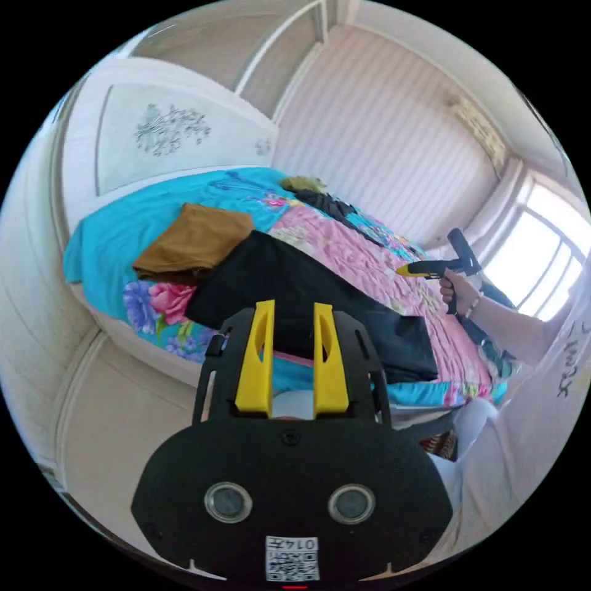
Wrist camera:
<question>From where this photo was taken, how far away is the spot at (368,205), in m? Number only.</question>
<answer>1.92</answer>
<question>Where in the image do you see the folded brown garment, and how far from the camera (in m)?</question>
<answer>(191,240), 0.37 meters</answer>
<question>What's the distance from my viewpoint to the spot at (444,226), in m? Number only.</question>
<answer>1.83</answer>
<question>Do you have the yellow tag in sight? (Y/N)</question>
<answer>N</answer>
